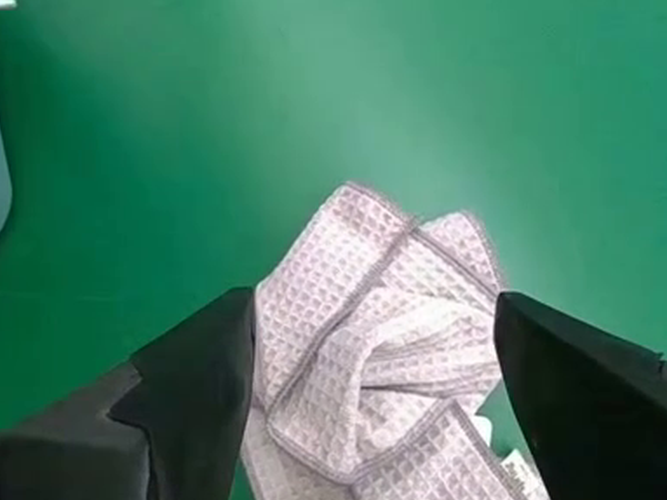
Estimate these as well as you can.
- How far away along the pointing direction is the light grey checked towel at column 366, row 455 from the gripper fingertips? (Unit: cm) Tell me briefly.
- About 11.8 centimetres along the axis.
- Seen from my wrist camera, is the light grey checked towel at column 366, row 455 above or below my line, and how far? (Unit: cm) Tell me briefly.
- Just 14.7 centimetres down.
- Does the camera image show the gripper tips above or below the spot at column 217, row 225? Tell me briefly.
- In the camera image, the gripper tips are below the spot at column 217, row 225.
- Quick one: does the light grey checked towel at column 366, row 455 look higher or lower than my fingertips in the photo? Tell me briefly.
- In the photo, the light grey checked towel at column 366, row 455 appears lower than the fingertips.
